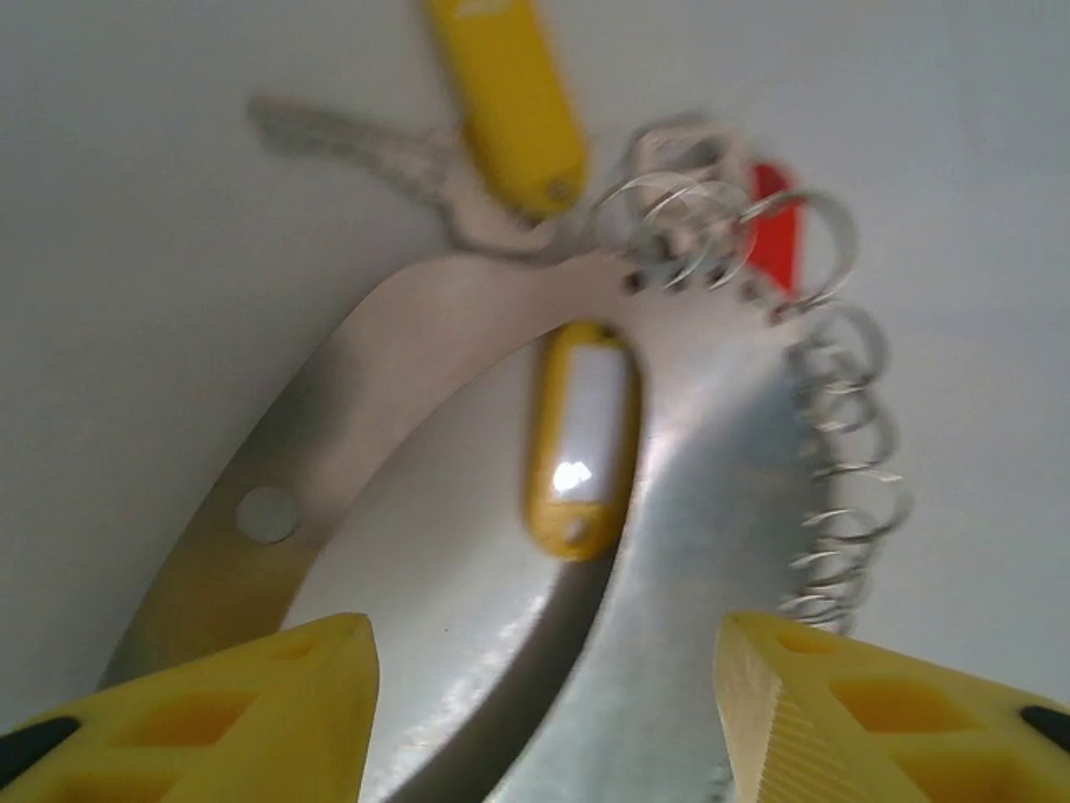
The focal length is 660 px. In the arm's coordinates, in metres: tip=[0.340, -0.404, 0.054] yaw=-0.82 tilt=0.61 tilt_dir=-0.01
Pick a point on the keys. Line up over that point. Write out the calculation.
Keys: at (351, 143)
Spot straight below the gripper: (472, 585)
Error right in the picture ≈ -0.020 m
Error up in the picture ≈ 0.078 m
Picture right, in the arm's axes = (cos(yaw), sin(yaw)) = (cos(-0.82), sin(-0.82)) = (0.682, -0.731)
Picture up, in the arm's axes = (-sin(yaw), cos(yaw)) = (0.731, 0.682)
Move = error right × picture right + error up × picture up = -0.020 × (0.682, -0.731) + 0.078 × (0.731, 0.682) = (0.043, 0.068) m
New position = tip + move = (0.340, -0.404) + (0.043, 0.068) = (0.383, -0.336) m
Distance to move = √(0.043² + 0.068²) = 0.080 m
Lined up before the move (within 0.02 m)? 0.080 ≥ 0.02, so no
